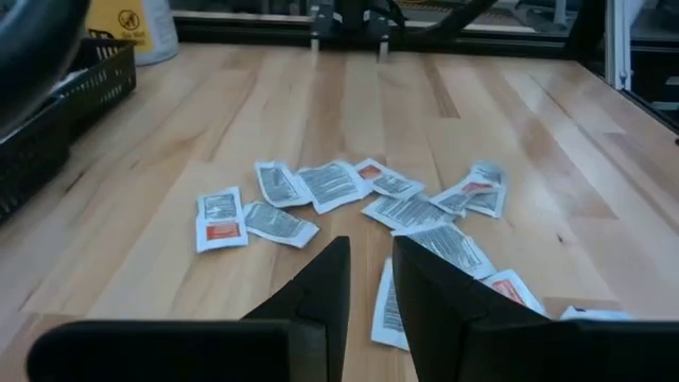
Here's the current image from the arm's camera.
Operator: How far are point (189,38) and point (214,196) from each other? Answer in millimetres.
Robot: Estimated: 404 mm.
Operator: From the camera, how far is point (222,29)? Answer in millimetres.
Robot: Approximately 546 mm.
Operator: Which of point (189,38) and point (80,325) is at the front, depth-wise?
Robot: Point (80,325) is the nearer one.
